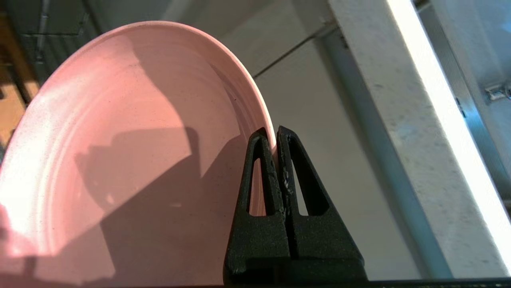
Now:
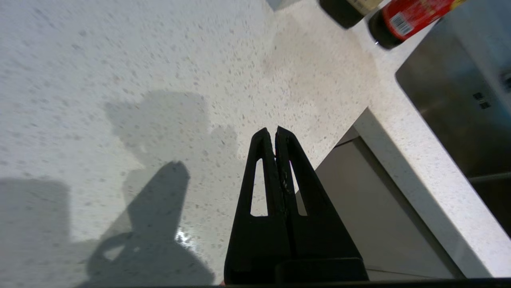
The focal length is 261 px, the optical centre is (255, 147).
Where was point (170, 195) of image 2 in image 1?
out of view
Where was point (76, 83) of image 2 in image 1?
out of view
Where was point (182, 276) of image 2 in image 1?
out of view
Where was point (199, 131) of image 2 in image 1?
out of view
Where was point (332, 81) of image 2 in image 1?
out of view
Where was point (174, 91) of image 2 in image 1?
out of view
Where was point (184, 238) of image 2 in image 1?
out of view
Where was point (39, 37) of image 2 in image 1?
out of view
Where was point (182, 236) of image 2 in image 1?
out of view
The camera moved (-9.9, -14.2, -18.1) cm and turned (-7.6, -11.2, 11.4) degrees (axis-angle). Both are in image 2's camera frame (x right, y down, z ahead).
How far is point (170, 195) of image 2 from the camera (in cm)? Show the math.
Same point in image 1: out of view, so can't triangulate
Depth by eye ~ 19.9 cm
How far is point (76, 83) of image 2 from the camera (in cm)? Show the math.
Same point in image 1: out of view, so can't triangulate
Depth by eye ~ 19.0 cm
